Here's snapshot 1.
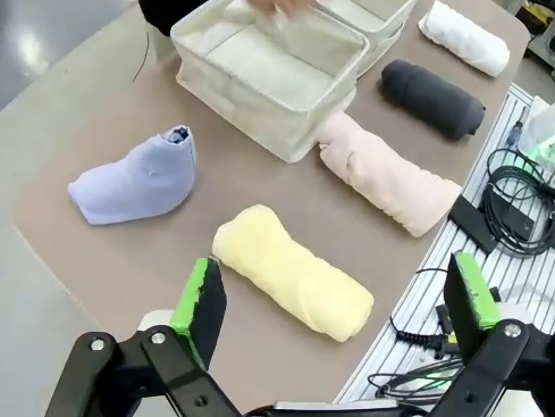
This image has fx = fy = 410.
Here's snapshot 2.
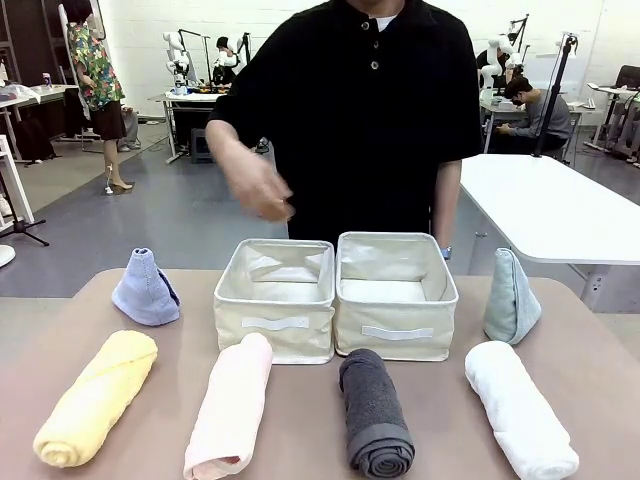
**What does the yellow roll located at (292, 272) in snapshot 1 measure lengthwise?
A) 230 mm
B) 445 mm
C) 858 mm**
A)

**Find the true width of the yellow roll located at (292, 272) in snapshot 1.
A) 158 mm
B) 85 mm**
B)

